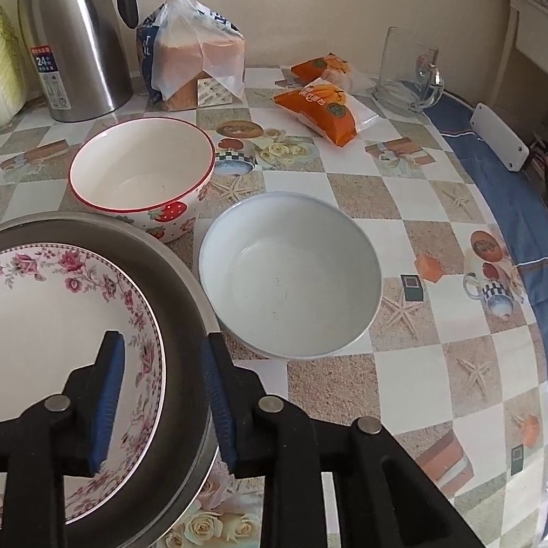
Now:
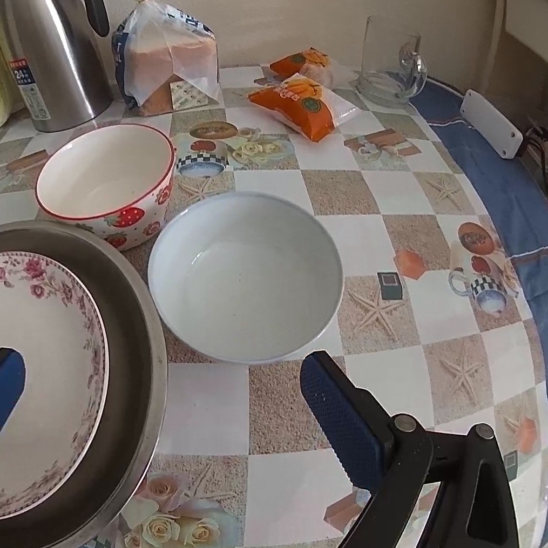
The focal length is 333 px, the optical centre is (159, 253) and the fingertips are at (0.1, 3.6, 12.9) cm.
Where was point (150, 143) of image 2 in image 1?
[188, 138]
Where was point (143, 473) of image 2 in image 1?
[208, 470]
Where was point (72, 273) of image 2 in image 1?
[117, 267]
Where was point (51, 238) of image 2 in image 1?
[89, 230]
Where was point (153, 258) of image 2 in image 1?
[202, 253]
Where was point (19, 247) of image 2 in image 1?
[54, 238]
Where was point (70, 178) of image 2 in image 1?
[102, 169]
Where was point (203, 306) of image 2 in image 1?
[246, 302]
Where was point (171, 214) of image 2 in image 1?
[208, 211]
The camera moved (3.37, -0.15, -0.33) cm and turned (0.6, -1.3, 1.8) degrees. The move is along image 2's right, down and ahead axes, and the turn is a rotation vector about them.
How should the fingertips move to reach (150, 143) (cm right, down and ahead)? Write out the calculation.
Match in image 1: (188, 138)
Lens distortion: small
Corrected for the turn = (188, 138) rotated by (-0.6, 1.3, -1.8) degrees = (192, 141)
Disparity in x = 192 - 150 = 42 px
Pixels from centre = 192 - 159 = 33 px
Depth = (focal length · move right - pixels from centre · move ahead) / disparity = (333 · 3.37 - 33 · (-0.33)) / 42 = (1122.21 - (-10.89)) / 42 = 1133.1 / 42 = 27.0 cm
Right of the camera ≈ -0.8 cm
Down from the camera ≈ -9.3 cm
From the fingertips = (right, down, depth) - fingertips = (-0.8, -9.3, 27.0) - (0.1, 3.6, 12.9) = (-0.9, -12.9, 14.1) cm
Between the fingers? no
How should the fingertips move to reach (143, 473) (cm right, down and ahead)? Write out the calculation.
Match in image 1: (208, 470)
Lens distortion: too large to triangulate
Estimated depth ≈ 12.3 cm
Right of the camera ≈ -0.7 cm
Down from the camera ≈ 9.6 cm
From the fingertips = (right, down, depth) - fingertips = (-0.7, 9.6, 12.3) - (0.1, 3.6, 12.9) = (-0.8, 6.0, -0.6) cm
Between the fingers? no
